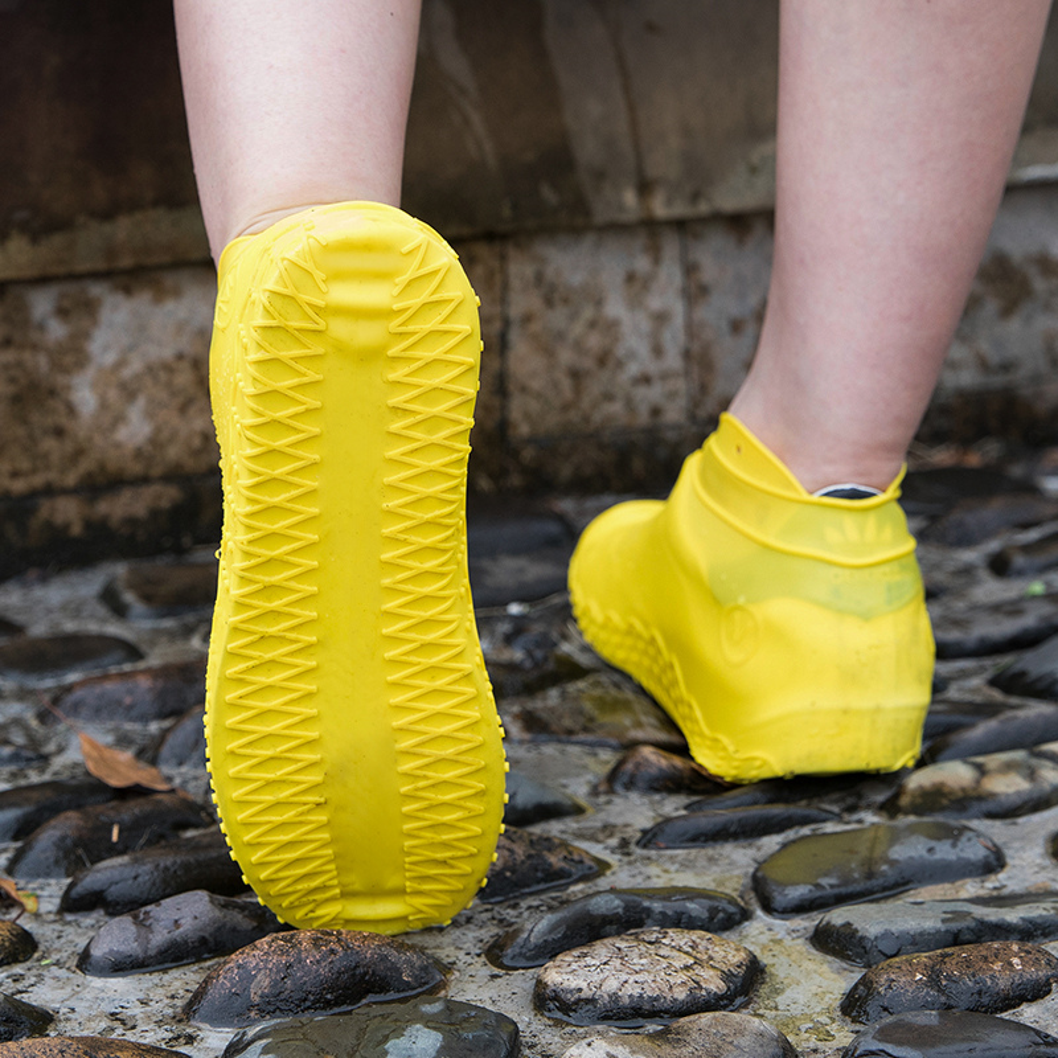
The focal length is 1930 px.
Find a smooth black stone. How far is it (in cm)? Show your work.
Pixel: (614, 921)
Edges: (489, 947), (735, 899)
Size in pixels = √((735 - 489)² + (947 - 899)²) = 251 px
Physical size ≈ 9.0 cm
Depth = focal length · physical size / size in pixels = 1930 · 9.0 / 251 = 69.2 cm
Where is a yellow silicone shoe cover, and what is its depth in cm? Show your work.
Pixel: (349, 573)
Edges: (333, 208), (360, 927)
Size in pixels = √((360 - 333)² + (927 - 208)²) = 720 px
Physical size ≈ 24.5 cm
Depth = focal length · physical size / size in pixels = 1930 · 24.5 / 720 = 65.7 cm
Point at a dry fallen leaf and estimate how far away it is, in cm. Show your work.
Pixel: (119, 766)
Edges: (81, 749), (171, 788)
Size in pixels = √((171 - 81)² + (788 - 749)²) = 98 px
Physical size ≈ 4.2 cm
Depth = focal length · physical size / size in pixels = 1930 · 4.2 / 98 = 82.7 cm
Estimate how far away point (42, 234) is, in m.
1.085
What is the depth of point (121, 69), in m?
1.077
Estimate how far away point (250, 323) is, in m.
0.632
